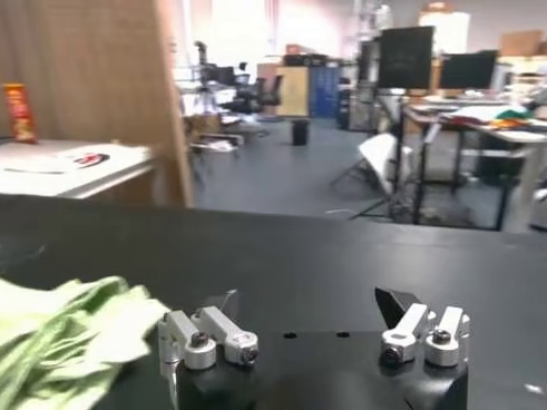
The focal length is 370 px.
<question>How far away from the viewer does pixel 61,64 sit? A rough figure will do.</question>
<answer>Approx. 58 inches</answer>
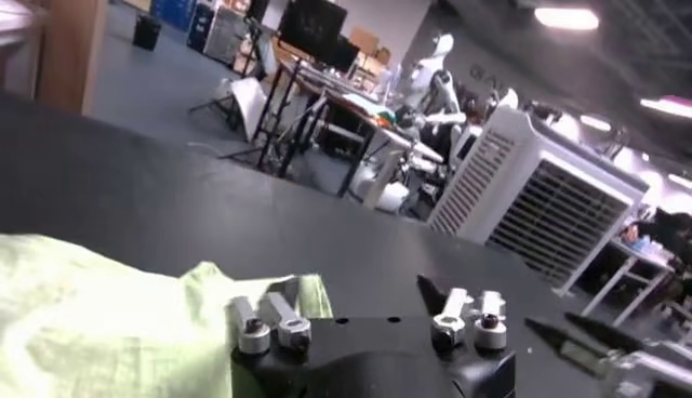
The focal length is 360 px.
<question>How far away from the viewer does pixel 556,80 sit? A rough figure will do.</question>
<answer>Approx. 219 inches</answer>
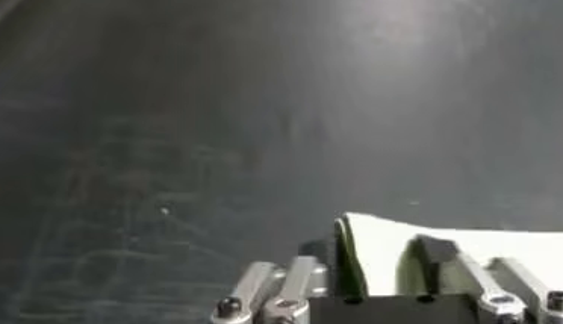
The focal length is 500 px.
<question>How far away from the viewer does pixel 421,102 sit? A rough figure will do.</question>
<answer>Approx. 13 inches</answer>
